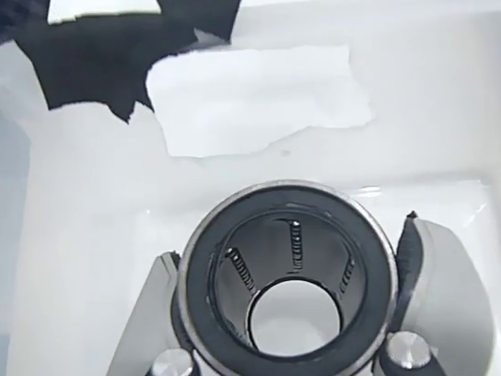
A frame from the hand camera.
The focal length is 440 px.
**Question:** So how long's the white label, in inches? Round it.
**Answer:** roughly 3 inches

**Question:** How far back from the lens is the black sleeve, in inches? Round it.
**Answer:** roughly 8 inches

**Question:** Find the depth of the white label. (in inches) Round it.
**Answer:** roughly 6 inches

